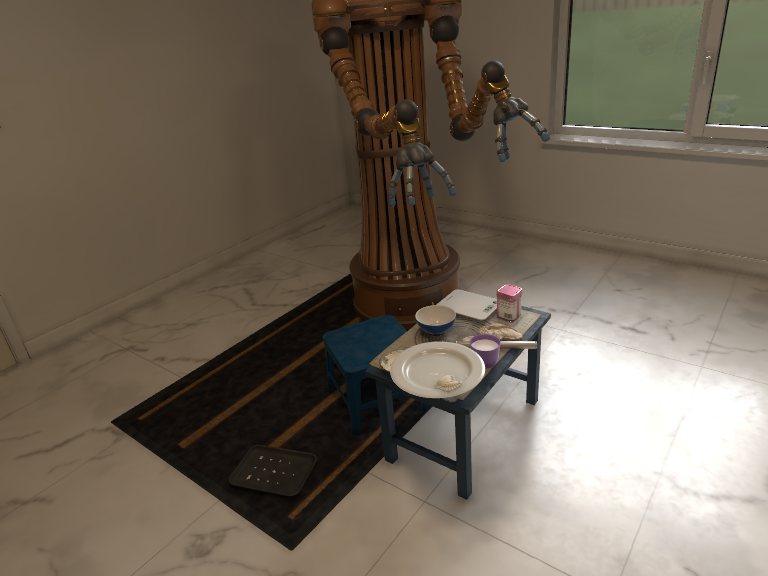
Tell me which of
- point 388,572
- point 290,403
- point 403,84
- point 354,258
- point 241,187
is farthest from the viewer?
point 241,187

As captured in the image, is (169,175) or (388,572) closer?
(388,572)

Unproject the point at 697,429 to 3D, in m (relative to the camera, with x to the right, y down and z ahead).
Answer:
(1.180, 0.533, 2.092)

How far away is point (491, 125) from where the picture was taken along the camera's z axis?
366.3 cm

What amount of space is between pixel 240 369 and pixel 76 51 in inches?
71.53

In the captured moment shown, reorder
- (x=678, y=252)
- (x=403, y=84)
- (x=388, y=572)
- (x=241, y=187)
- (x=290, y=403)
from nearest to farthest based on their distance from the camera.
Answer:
1. (x=388, y=572)
2. (x=290, y=403)
3. (x=403, y=84)
4. (x=678, y=252)
5. (x=241, y=187)

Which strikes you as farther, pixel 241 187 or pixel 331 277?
pixel 241 187

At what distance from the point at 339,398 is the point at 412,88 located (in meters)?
1.47

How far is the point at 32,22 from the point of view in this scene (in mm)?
2639

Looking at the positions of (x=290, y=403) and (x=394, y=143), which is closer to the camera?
(x=290, y=403)

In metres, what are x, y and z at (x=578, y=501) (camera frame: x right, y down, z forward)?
(0.648, 0.711, 1.851)

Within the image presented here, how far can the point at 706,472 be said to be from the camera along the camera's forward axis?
191.1cm

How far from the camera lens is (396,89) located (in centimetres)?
261.3

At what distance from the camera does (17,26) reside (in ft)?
8.51

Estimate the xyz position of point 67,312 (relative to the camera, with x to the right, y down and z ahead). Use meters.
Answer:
(-1.749, 0.135, 3.069)

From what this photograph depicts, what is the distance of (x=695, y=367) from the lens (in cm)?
241.6

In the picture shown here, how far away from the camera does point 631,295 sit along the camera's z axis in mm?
3001

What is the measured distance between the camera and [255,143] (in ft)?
12.57

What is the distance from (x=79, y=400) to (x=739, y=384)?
290.8 centimetres

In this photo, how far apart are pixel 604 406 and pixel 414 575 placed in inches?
41.75

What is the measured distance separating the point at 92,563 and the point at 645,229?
3.20 meters

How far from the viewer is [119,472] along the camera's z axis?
2.16 meters

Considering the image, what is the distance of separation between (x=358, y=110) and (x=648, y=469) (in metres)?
1.72
